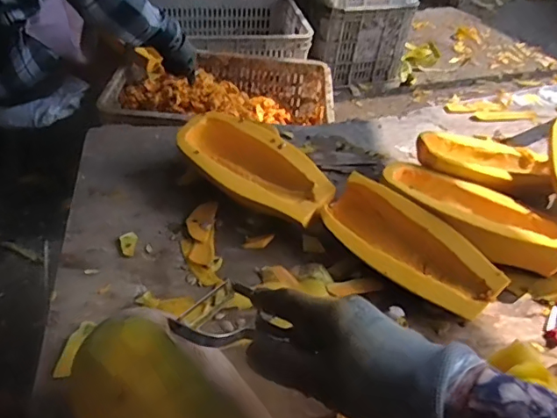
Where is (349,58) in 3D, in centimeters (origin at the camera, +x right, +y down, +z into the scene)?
(24.7, -52.6, 181.1)

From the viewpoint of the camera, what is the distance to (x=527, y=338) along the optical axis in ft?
2.011

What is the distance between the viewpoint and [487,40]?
2.295 metres

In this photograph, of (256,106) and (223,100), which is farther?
(256,106)

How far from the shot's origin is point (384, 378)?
0.309m

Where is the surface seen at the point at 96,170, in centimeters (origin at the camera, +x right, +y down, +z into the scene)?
(-27.5, -5.8, 76.4)

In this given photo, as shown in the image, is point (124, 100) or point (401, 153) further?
point (124, 100)

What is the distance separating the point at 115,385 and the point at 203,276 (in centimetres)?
25.3

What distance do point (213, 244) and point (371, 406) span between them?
0.393m

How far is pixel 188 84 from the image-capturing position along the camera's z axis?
1.214 m

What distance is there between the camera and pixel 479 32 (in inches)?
92.40

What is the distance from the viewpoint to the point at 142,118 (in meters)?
1.101

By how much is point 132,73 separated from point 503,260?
96.3 cm

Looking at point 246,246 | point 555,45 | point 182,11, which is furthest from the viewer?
point 555,45

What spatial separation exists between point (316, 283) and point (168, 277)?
0.181 m

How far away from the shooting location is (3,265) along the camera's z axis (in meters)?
1.081

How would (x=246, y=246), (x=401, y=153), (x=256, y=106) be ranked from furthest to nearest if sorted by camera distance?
(x=256, y=106)
(x=401, y=153)
(x=246, y=246)

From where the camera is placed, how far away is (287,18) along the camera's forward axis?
1.707 m

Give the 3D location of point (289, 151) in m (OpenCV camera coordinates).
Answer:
(0.016, -0.082, 0.736)

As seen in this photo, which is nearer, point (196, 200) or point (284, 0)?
point (196, 200)

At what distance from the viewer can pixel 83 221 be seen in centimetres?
68.2

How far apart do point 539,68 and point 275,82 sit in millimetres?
1295

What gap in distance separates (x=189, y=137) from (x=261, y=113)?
23.99 inches
